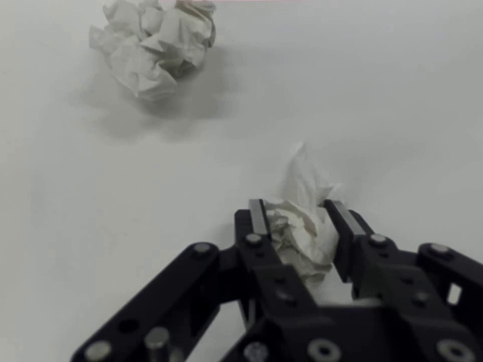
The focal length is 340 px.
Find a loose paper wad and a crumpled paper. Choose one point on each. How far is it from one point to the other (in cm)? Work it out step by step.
Loose paper wad: pixel (154, 50), depth ≈ 13.2 cm
Crumpled paper: pixel (305, 239), depth ≈ 15.0 cm
Offset across the image ≈ 9.8 cm
Depth offset = 15.0 − 13.2 = 1.8 cm
Distance = √(offset across the image² + depth offset²) = √(9.8² + 1.8²) = 10.0 cm
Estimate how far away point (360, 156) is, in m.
0.173
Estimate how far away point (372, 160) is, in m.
0.173
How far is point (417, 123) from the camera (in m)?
0.172
